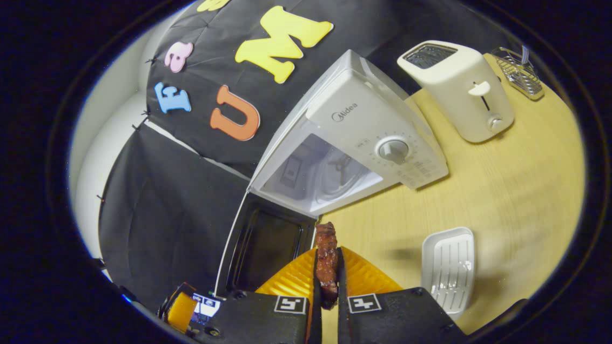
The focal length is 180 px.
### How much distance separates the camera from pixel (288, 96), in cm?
66.6 cm.

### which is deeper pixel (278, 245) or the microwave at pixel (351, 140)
Pixel (278, 245).

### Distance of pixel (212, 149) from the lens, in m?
1.030 m.

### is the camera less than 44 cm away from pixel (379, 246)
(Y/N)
Y.

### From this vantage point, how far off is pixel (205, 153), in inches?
42.4 in.

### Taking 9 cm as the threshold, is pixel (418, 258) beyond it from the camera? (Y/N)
Y.

